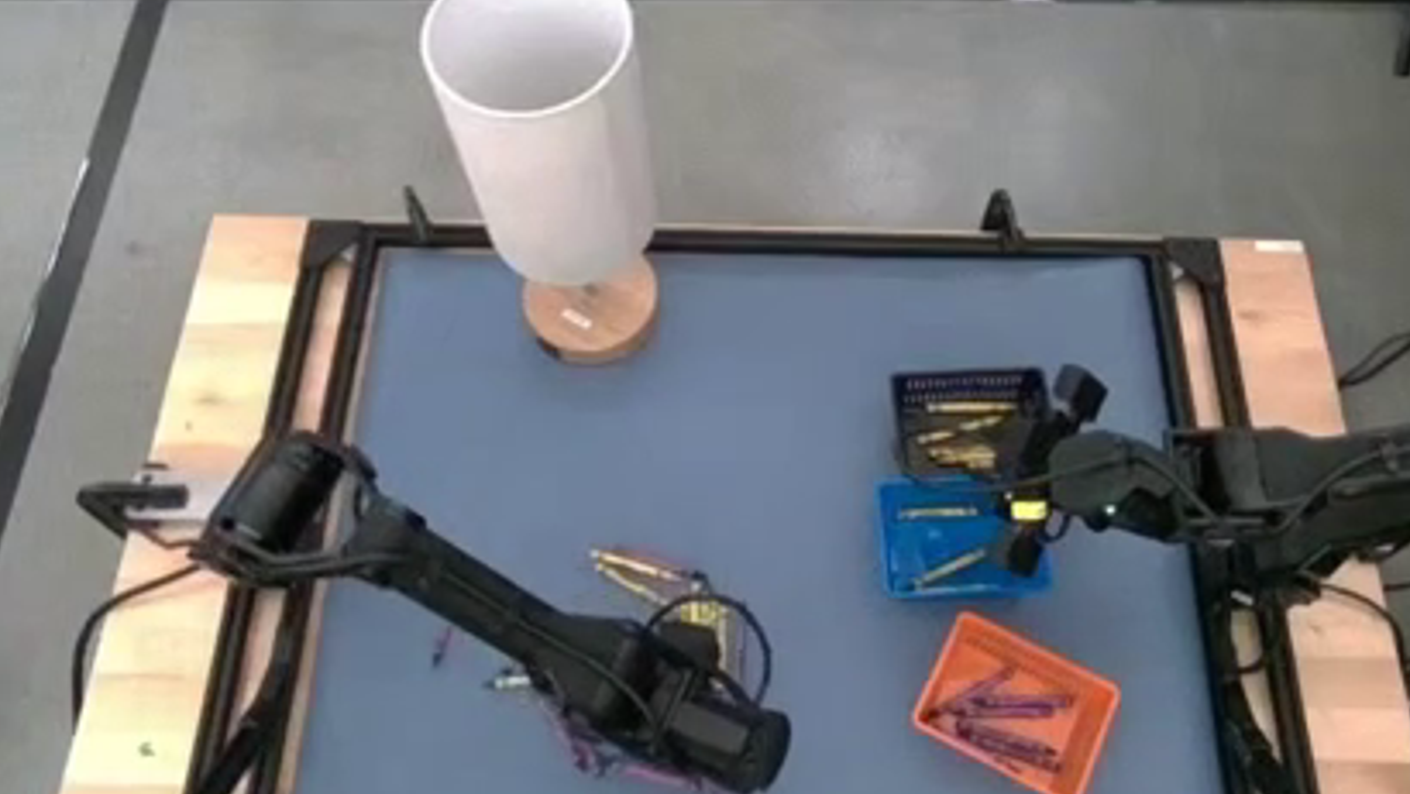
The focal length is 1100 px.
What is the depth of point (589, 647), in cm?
74.2
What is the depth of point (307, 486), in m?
0.699
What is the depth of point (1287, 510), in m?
0.768
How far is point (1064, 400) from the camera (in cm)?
90.6
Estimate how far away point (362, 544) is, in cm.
67.3
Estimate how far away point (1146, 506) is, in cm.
79.1
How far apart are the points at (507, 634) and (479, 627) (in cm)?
2.0
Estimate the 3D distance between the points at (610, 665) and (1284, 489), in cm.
48.6
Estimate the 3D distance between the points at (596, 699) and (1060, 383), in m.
0.461
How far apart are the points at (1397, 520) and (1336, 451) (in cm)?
13.3
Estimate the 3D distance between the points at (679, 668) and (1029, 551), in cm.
31.3
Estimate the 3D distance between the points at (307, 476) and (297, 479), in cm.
0.7
